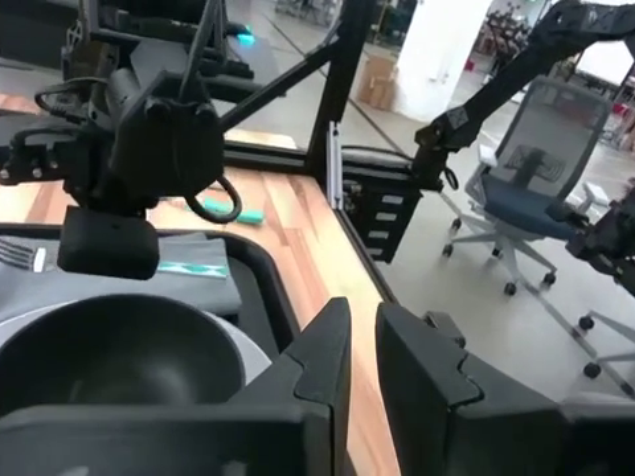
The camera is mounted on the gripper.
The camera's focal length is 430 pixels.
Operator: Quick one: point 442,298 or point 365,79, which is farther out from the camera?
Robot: point 365,79
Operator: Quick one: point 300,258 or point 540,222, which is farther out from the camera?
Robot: point 540,222
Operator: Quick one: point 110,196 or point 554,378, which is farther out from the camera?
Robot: point 554,378
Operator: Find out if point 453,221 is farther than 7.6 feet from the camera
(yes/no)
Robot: yes
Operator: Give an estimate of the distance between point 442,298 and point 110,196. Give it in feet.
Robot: 7.0 feet
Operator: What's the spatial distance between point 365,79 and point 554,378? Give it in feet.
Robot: 12.2 feet
